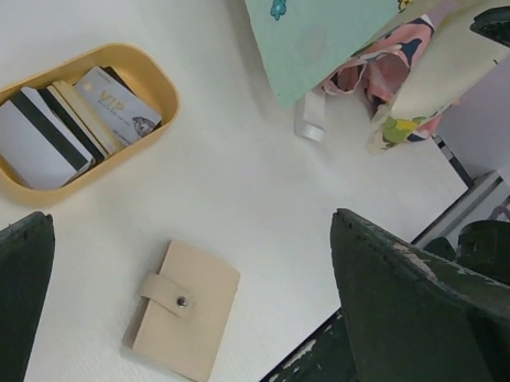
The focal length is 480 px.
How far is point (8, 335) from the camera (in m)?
0.111
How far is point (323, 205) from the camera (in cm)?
54.6
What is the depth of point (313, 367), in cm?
45.0
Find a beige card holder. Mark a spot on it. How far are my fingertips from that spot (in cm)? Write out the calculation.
Where the fingertips would meet: at (190, 222), depth ≈ 14.9 cm
Beige card holder: at (191, 290), depth ≈ 41.1 cm
Ahead = object depth - fingertip depth = 41.1 - 14.9 = 26.2 cm
Right of the fingertips ≈ -0.3 cm
Down from the fingertips ≈ 9.2 cm
Total distance = sqrt(ahead^2 + right^2 + down^2) = sqrt(26.2^2 + (-0.3)^2 + 9.2^2) = 27.8 cm
